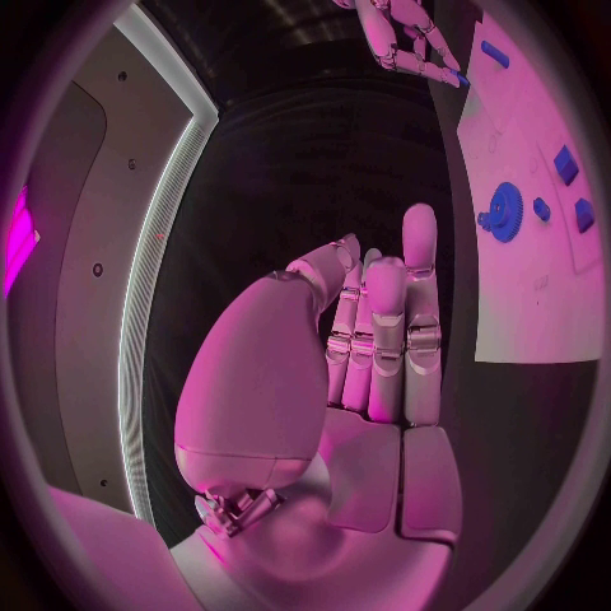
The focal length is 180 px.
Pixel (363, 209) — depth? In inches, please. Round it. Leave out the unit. 23
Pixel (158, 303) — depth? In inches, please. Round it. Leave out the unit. 38
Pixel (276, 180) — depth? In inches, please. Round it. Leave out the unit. 29
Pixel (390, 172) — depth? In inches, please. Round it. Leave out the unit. 22
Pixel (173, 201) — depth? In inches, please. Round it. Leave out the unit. 40
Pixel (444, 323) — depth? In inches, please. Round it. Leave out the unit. 12
